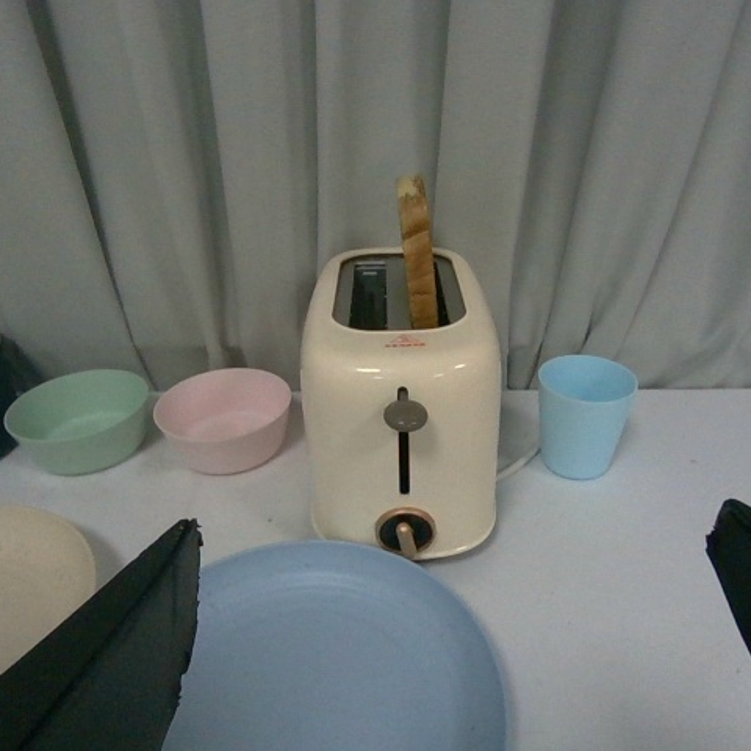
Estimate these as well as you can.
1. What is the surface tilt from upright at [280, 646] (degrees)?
88 degrees
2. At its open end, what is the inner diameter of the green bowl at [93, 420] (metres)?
0.11 m
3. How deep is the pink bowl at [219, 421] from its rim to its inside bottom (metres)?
0.04 m
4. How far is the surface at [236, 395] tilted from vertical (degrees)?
27 degrees
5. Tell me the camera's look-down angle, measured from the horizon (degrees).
30 degrees
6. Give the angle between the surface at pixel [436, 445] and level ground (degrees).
88 degrees
